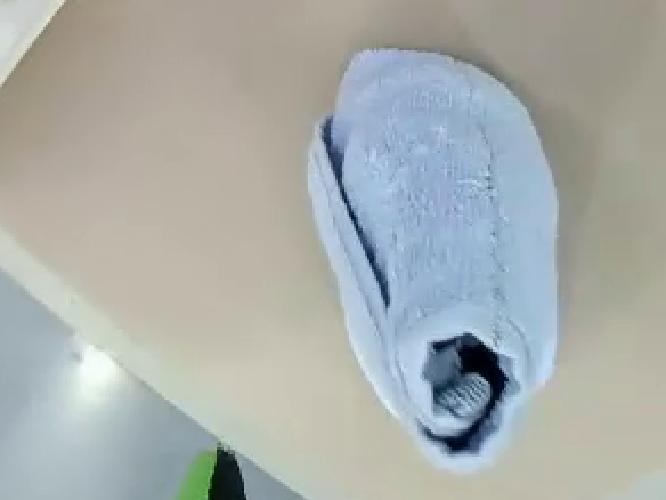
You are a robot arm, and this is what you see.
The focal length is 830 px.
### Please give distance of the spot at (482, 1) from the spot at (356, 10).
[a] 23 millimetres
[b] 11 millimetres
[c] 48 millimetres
c

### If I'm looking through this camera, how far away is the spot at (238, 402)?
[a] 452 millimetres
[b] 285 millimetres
a

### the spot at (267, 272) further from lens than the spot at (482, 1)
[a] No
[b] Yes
b

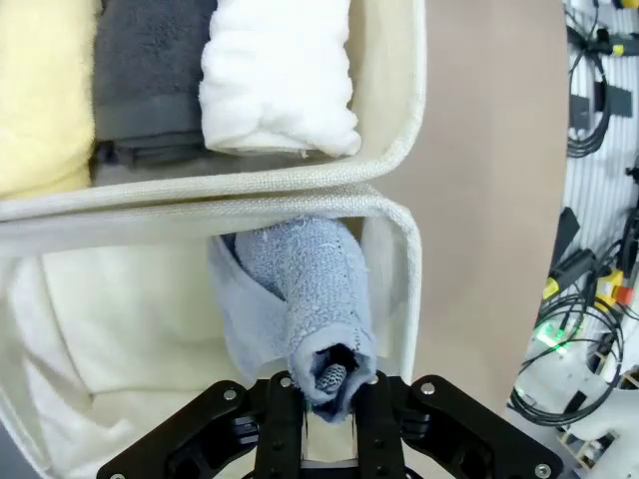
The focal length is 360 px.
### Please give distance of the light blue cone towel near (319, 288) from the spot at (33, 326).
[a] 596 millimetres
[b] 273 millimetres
b

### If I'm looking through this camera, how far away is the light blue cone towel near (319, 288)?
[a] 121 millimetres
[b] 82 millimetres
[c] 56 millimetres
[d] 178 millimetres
a

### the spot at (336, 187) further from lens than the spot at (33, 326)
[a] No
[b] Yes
a

